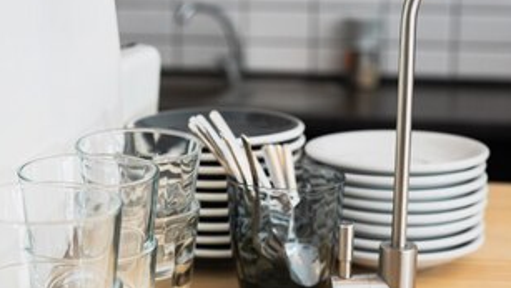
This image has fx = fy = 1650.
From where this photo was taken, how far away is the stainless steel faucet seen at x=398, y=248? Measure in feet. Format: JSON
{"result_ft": 3.7}
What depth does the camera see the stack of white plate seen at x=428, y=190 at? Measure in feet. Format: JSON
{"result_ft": 4.1}
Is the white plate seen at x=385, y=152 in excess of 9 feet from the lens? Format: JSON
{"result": false}
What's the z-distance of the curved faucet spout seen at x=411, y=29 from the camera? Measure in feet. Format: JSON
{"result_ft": 3.7}
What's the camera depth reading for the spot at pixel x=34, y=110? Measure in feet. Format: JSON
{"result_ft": 3.7}
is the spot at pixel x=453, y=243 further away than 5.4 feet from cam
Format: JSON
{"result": false}
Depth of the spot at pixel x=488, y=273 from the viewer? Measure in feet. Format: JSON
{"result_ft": 4.2}
